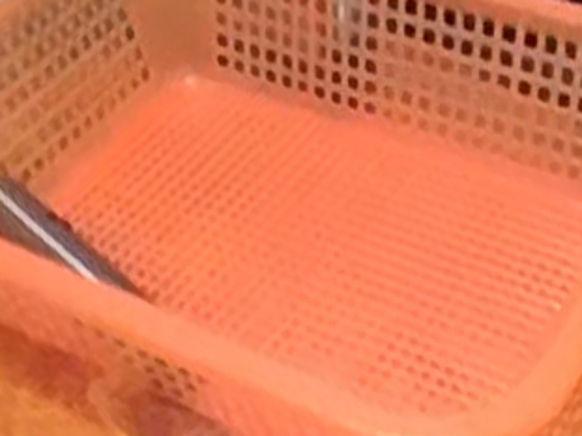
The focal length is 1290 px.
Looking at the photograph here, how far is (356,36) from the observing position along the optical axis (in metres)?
0.64

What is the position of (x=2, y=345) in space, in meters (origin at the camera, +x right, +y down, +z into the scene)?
(-0.127, 0.057, 0.577)

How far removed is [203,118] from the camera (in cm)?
67.9

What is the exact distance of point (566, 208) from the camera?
1.978 feet

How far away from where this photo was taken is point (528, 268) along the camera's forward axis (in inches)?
22.96

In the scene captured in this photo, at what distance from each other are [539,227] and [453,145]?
0.204 feet

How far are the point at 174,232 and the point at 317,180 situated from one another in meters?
0.07

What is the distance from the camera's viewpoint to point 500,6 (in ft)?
1.92

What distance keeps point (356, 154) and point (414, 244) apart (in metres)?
0.06

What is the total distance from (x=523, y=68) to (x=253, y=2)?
0.501 ft

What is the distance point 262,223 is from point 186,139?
7.6cm

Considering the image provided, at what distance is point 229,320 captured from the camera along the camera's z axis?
56.9 cm

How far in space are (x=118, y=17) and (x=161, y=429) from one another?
238 millimetres

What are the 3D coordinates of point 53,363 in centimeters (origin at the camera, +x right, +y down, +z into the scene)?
(-10.3, 6.4, 56.7)

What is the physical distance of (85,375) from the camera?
1.837 ft

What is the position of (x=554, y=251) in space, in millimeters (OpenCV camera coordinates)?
(122, 15, 589)

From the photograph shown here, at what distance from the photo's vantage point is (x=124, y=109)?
0.69 metres

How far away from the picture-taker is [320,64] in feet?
2.17
